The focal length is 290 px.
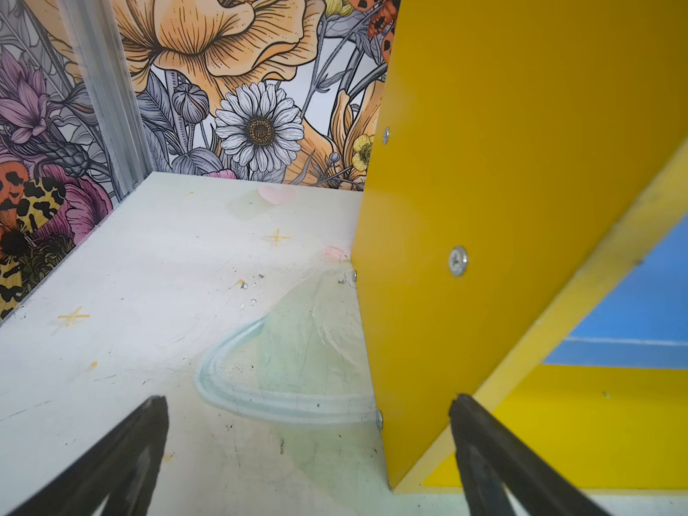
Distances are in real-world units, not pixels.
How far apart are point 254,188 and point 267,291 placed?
0.621ft

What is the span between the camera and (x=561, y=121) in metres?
0.08

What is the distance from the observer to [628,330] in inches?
3.80

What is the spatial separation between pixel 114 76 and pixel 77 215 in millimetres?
173

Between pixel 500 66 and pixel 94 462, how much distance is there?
0.15m

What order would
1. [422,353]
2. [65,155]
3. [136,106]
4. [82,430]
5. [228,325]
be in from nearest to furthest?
[422,353]
[82,430]
[228,325]
[65,155]
[136,106]

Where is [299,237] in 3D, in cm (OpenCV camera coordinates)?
(-5.4, -2.3, 33.8)

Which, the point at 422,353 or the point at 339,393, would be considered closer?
the point at 422,353

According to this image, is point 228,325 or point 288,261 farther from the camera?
point 288,261

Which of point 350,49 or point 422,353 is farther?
point 350,49

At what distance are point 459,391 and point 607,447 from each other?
0.566 ft

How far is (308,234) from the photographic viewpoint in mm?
344

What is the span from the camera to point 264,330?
0.24m

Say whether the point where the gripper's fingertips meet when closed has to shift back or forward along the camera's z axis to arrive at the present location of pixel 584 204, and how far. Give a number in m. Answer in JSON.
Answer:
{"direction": "back", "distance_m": 0.025}

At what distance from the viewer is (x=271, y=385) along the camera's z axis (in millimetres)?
208

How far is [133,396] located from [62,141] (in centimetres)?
30.0

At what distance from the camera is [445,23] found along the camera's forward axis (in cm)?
13.2

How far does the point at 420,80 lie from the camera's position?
0.15 meters

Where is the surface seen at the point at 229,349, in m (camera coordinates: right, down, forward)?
(-0.092, 0.067, 0.221)

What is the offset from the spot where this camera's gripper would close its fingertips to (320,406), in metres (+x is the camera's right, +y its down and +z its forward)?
(-0.006, 0.049, 0.110)

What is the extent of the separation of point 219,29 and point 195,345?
347 mm

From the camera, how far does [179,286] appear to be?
10.10 inches

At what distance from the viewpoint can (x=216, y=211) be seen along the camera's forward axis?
348mm

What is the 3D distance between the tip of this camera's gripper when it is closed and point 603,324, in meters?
0.09

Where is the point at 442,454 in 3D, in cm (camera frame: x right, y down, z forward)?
(4.3, 8.3, 14.0)

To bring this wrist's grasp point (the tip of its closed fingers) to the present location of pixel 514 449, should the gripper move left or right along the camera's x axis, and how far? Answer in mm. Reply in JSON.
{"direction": "right", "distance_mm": 53}

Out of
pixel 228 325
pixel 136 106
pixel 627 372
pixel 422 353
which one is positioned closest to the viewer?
pixel 422 353
